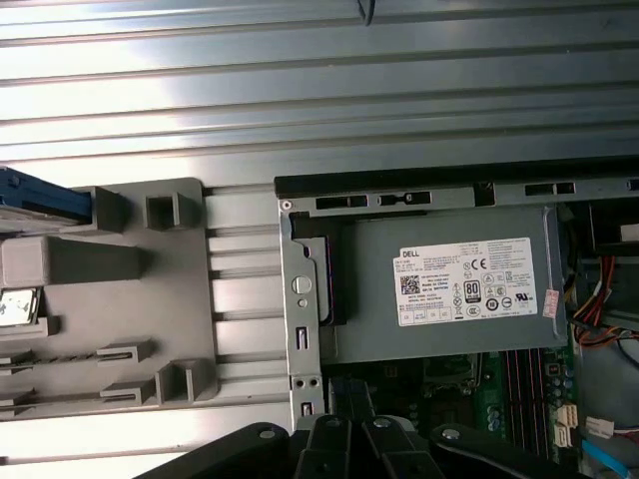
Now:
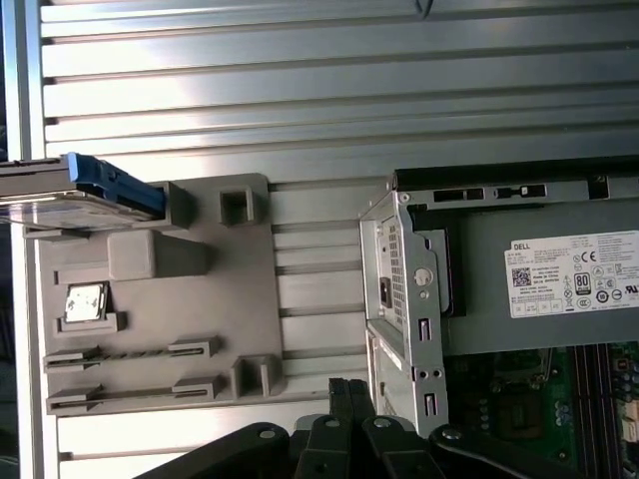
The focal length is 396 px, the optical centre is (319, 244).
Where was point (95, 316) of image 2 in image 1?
[26, 321]
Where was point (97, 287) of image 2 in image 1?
[29, 292]
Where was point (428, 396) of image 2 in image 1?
[305, 405]
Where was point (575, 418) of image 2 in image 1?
[507, 423]
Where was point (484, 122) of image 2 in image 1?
[421, 125]
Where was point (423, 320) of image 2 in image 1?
[301, 329]
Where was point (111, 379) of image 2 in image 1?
[44, 383]
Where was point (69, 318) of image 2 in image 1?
[0, 322]
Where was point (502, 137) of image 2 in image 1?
[439, 140]
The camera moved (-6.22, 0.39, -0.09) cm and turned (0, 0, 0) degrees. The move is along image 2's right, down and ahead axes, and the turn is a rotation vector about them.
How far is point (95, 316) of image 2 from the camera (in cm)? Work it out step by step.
Same point in image 1: (26, 321)
Lens distortion: small
With the camera's turn undone = (26, 321) rotated by (0, 0, 0) degrees = (26, 321)
Shift in x = 26 - 95 = -69 px
Pixels from centre = 26 - 319 = -293 px
Depth = (focal length × move right - pixels from centre × move ahead) / shift = (396 × (-6.22) - (-293) × (-0.09)) / (-69) = (-2463.12 - 26.37) / (-69) = -2489.49 / (-69) = 36.1 cm
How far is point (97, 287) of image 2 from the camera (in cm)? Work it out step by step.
Same point in image 1: (29, 292)
Lens distortion: small
With the camera's turn undone = (29, 292) rotated by (0, 0, 0) degrees = (29, 292)
Shift in x = 29 - 97 = -68 px
Pixels from centre = 29 - 319 = -290 px
Depth = (focal length × move right - pixels from centre × move ahead) / shift = (396 × (-6.22) - (-290) × (-0.09)) / (-68) = (-2463.12 - 26.1) / (-68) = -2489.22 / (-68) = 36.6 cm
